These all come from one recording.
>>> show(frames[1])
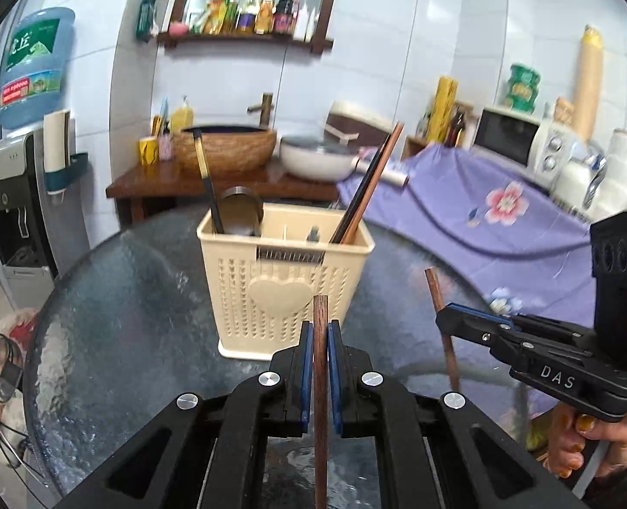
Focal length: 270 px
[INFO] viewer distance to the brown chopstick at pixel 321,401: 10.3 centimeters
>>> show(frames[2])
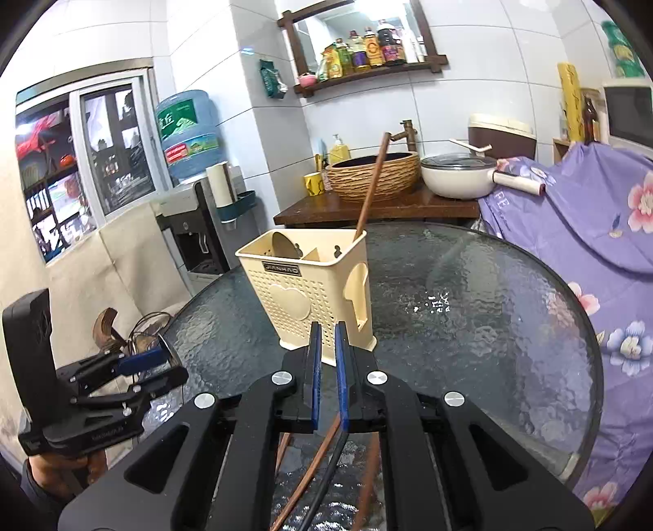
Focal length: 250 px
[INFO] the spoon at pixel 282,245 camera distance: 32.2 centimeters
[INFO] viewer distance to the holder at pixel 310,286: 23.7 centimeters
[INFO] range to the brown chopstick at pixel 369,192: 24.1 centimeters
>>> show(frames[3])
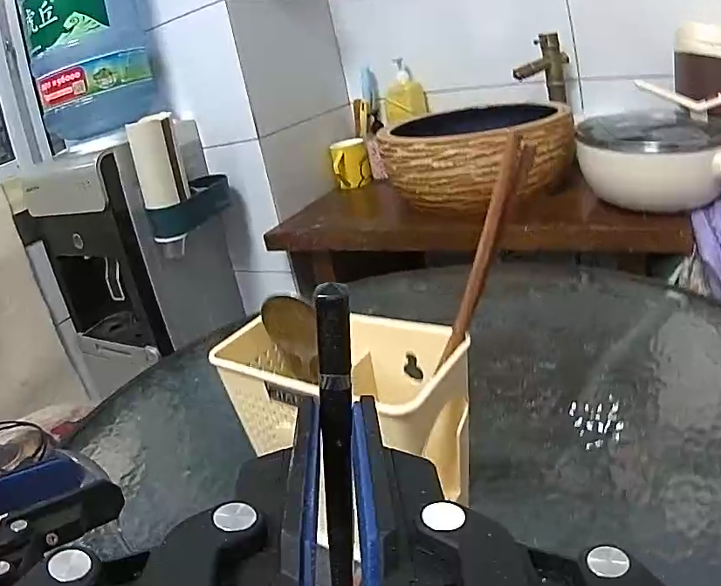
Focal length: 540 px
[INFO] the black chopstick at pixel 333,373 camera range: 11.8 centimeters
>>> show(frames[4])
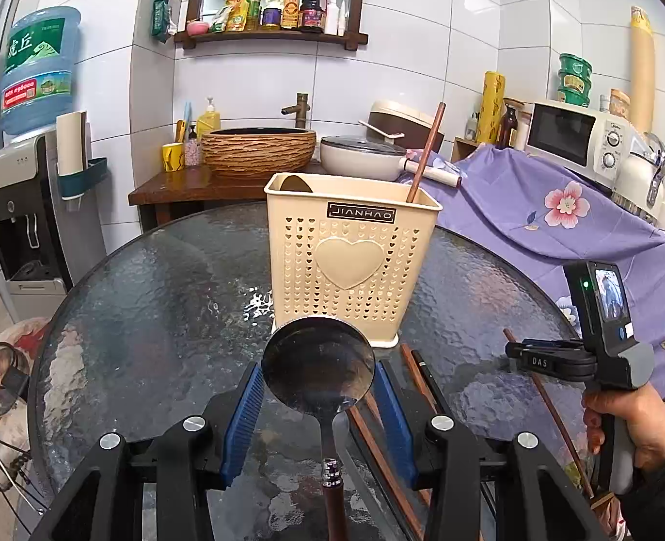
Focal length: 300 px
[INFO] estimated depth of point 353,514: 15.1 centimeters
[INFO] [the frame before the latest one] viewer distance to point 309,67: 117.6 centimeters
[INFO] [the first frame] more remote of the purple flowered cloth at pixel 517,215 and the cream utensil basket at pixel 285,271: The purple flowered cloth
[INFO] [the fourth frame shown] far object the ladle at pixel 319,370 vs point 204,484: The ladle at pixel 319,370
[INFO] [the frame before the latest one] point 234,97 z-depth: 101.7 centimeters
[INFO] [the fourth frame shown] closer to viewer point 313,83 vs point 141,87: Point 141,87
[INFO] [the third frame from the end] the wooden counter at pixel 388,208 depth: 80.1 centimeters
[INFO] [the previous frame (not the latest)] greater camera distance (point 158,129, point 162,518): Point 158,129
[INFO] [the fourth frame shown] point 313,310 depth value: 27.8 centimeters
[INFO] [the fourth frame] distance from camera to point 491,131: 106.5 centimeters
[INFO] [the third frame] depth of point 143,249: 98.4 centimeters
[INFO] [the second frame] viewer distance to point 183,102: 74.0 centimeters
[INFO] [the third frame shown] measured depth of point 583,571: 6.6 centimeters
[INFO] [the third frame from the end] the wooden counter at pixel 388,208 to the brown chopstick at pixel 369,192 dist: 59.4 centimeters
